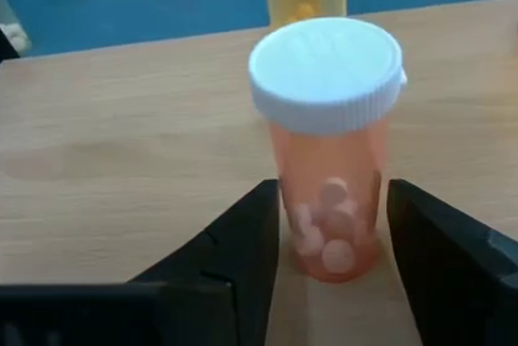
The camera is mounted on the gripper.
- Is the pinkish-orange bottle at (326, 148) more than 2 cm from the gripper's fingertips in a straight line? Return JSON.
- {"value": true}
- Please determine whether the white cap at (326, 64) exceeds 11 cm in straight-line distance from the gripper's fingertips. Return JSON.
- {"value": false}
